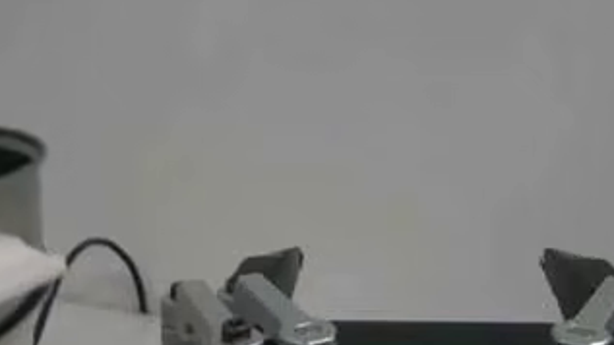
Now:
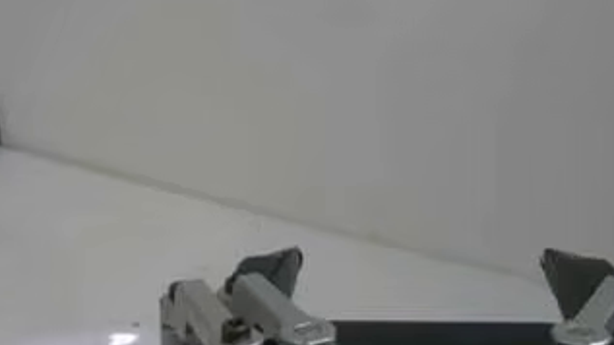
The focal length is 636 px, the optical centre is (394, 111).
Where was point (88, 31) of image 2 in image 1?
[217, 205]
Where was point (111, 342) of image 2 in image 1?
out of view
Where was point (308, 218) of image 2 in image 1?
out of view
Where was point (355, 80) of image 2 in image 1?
[469, 225]
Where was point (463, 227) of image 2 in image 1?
out of view
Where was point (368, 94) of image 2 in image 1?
[484, 236]
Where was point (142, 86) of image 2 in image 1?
[271, 249]
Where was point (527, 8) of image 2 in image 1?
out of view
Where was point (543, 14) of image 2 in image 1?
out of view
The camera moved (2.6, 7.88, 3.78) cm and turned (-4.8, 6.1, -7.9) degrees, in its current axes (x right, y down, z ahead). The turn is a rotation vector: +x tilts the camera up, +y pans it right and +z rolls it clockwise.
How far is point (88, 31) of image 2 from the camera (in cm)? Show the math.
Match in image 1: (217, 205)
Lens distortion: small
With the camera's turn undone = (217, 205) rotated by (4.8, -6.1, 7.9) degrees = (135, 123)
Shift in y = 123 − 31 = 92 px
Pixels from centre = 123 − 111 = 12 px
Depth = (focal length × move down − pixels from centre × move ahead) ÷ shift = (636 × 7.88 − 12 × 3.78) ÷ 92 = (5011.68 − 45.36) ÷ 92 = 4966.32 ÷ 92 = 54.0 cm
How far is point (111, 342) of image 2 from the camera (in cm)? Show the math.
Match in image 1: out of view, so can't triangulate
Depth by eye ≈ 30.0 cm
